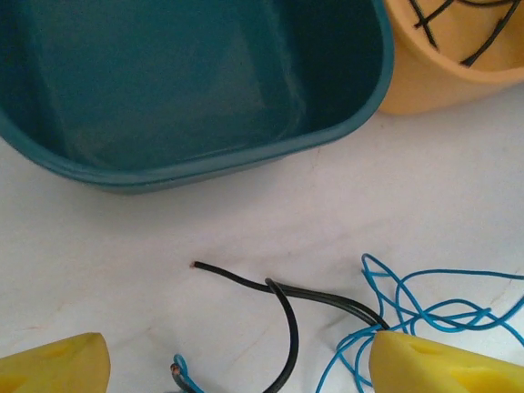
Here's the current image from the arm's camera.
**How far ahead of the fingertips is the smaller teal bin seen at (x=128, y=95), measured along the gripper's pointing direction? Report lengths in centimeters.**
12.5 cm.

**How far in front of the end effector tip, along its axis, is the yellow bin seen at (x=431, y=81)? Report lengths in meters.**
0.114 m.

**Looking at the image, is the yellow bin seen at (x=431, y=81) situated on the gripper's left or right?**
Right.

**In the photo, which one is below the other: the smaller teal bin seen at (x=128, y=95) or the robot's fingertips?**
The robot's fingertips.

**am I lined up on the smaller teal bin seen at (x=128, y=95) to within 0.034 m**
No.

